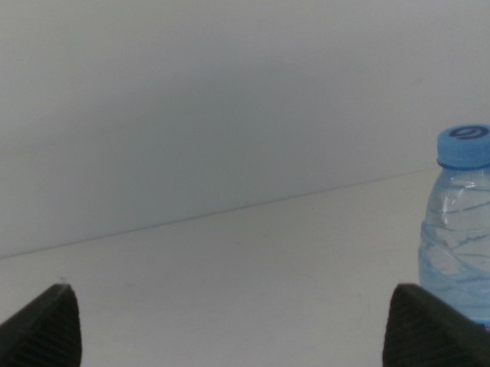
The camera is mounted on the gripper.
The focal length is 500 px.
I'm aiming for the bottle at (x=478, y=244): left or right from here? right
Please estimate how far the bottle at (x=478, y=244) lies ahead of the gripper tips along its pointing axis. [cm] 15 cm
